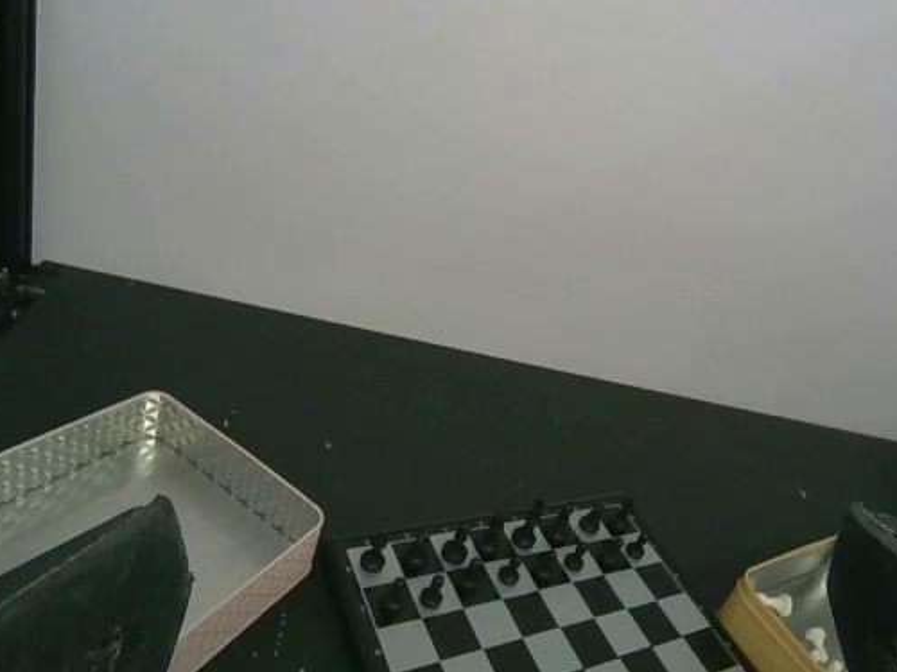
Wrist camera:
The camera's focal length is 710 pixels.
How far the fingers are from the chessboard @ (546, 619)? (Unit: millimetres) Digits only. 439
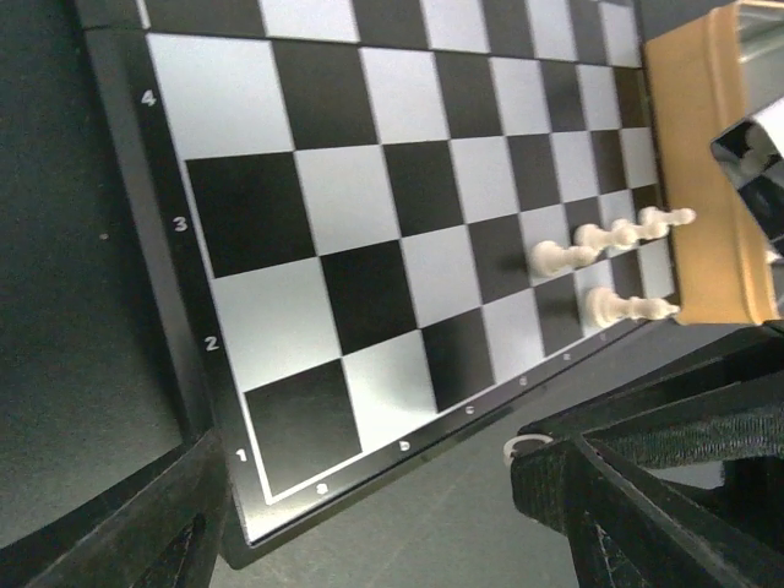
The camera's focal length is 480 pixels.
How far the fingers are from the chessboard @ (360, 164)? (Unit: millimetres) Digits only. 95
